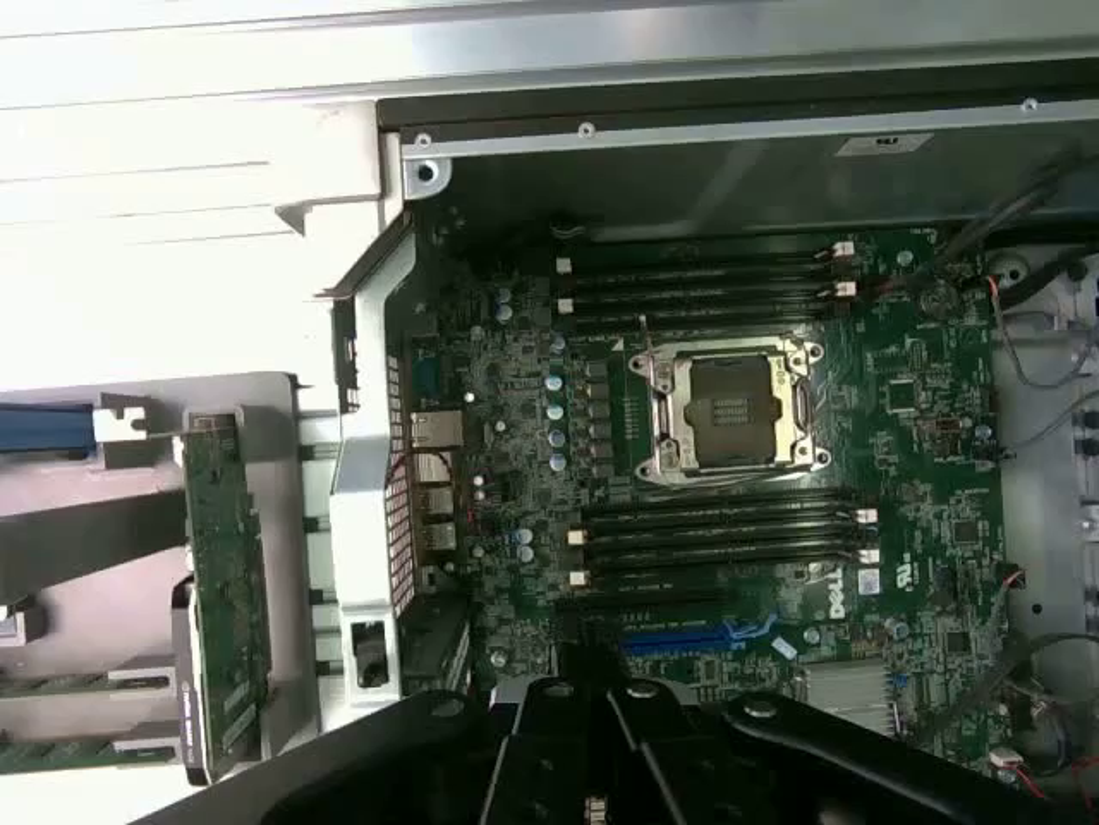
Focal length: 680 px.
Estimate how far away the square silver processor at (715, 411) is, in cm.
35.9
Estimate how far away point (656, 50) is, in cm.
36.7
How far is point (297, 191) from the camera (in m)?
0.206
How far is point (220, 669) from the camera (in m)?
0.302
